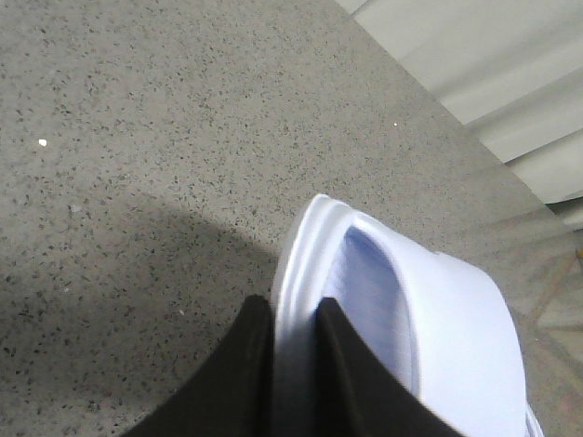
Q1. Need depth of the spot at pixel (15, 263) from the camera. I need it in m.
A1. It's about 0.20 m away.

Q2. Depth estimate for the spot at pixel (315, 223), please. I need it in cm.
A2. 12 cm from the camera.

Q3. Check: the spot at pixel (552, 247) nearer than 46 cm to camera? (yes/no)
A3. No

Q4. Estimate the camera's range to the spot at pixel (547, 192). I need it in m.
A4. The spot at pixel (547, 192) sits about 0.78 m away.

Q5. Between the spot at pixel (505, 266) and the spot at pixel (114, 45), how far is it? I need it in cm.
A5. About 51 cm, straight-line.

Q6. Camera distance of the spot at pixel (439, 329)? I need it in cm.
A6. Looks like 13 cm.

